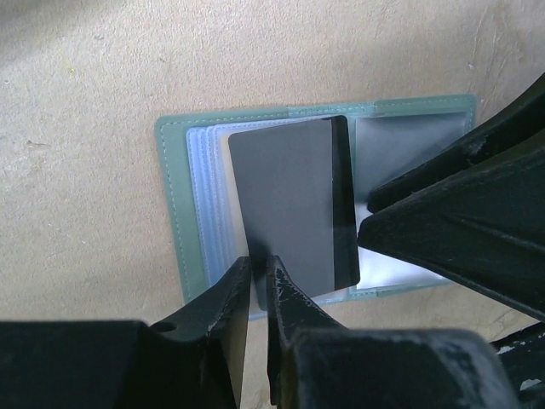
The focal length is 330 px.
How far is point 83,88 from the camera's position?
0.435ft

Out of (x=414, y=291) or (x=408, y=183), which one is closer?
(x=408, y=183)

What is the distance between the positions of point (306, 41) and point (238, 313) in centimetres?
12.3

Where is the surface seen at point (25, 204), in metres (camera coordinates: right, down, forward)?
(-0.105, -0.001, 0.136)

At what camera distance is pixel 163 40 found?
0.14 metres

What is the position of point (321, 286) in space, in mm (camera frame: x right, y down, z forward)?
(22, 40, 166)

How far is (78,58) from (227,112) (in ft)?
0.20

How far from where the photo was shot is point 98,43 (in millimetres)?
131

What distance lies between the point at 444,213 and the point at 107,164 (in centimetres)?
13.7

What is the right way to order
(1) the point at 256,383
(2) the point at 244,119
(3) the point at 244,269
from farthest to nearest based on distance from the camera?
(1) the point at 256,383 → (2) the point at 244,119 → (3) the point at 244,269

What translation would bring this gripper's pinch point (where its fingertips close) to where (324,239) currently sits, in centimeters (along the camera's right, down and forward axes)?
(3.1, -0.9, 1.2)

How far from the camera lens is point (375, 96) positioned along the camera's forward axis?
6.44 inches

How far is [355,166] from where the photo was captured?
6.50 inches

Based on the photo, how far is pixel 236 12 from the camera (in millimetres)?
141

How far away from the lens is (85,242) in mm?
145

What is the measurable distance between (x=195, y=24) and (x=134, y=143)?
5.6 centimetres

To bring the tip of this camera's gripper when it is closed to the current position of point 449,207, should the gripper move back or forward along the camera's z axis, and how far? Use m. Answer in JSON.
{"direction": "back", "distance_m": 0.029}

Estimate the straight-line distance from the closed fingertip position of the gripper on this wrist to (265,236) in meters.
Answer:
0.01

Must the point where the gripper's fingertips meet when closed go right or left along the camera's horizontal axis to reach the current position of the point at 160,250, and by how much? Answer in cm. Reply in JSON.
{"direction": "left", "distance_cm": 4.6}

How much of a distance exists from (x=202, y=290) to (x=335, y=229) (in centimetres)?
7.2

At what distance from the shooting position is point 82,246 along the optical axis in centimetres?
14.5

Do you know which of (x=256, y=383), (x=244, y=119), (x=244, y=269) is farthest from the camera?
(x=256, y=383)

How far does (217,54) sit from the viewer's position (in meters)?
0.14

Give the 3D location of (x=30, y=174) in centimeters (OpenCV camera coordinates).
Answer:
(-10.1, -1.4, 13.5)

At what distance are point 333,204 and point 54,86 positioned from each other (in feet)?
0.42

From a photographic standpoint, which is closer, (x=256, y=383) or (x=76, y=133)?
(x=76, y=133)

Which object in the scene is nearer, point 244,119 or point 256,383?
point 244,119
